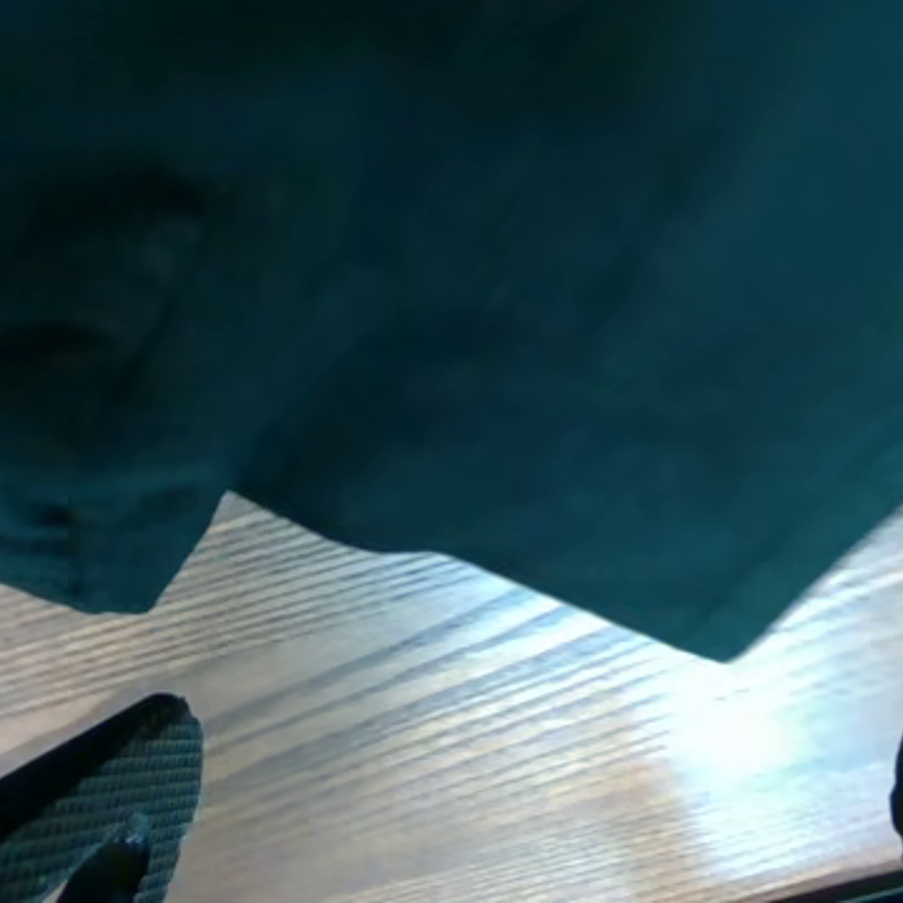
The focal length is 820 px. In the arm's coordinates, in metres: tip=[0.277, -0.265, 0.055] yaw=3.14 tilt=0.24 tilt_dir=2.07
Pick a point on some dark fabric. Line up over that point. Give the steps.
Dark fabric: pixel (568, 287)
Going straight down, the gripper lands at: (507, 425)
Offset right in the picture ≈ 0.010 m
Offset up in the picture ≈ 0.027 m
Picture right, in the arm's axes = (cos(yaw), sin(yaw)) = (cos(3.14), sin(3.14)) = (-1.000, 0.002)
Picture up, in the arm's axes = (-sin(yaw), cos(yaw)) = (-0.002, -1.000)
Move = offset right * picture right + offset up * picture up = 0.010 * (-1.000, 0.002) + 0.027 * (-0.002, -1.000) = (-0.010, -0.027) m
Target = tip + move = (0.277, -0.265) + (-0.010, -0.027) = (0.267, -0.292) m
Length of the move = sqrt((-0.010)^2 + (-0.027)^2) = 0.029 m
Already lined up (within 0.02 m)? 0.029 >= 0.02, so no
